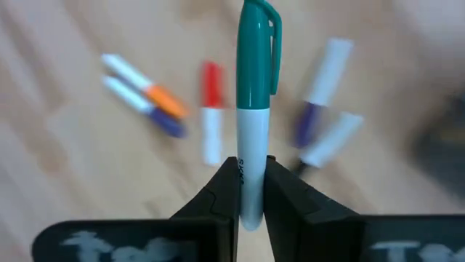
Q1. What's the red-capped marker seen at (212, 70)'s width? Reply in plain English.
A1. Around 0.7 in, I'd say.

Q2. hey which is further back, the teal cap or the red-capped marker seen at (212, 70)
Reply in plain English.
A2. The red-capped marker is the more distant one.

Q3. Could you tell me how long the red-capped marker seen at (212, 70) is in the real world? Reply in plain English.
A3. 3.6 in, roughly.

